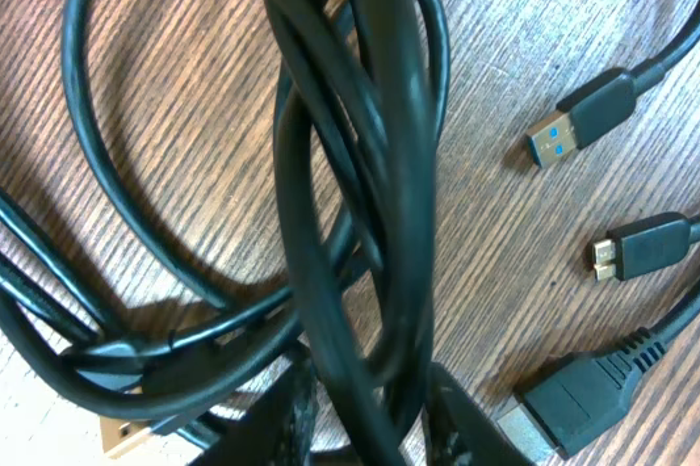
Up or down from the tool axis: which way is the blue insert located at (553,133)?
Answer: up
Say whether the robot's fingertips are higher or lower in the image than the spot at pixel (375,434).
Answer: higher
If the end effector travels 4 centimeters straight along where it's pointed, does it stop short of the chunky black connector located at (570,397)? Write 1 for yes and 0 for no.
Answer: 0
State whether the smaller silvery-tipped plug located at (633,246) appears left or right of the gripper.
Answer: right
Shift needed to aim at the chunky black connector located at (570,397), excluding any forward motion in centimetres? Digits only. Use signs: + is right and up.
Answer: (5.6, -2.2)
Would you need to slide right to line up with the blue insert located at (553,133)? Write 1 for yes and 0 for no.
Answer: 1
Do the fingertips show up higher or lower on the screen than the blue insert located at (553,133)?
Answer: lower
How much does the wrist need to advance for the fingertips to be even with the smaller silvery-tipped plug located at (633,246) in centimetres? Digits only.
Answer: 3.4
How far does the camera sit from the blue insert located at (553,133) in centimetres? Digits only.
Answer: 12.1
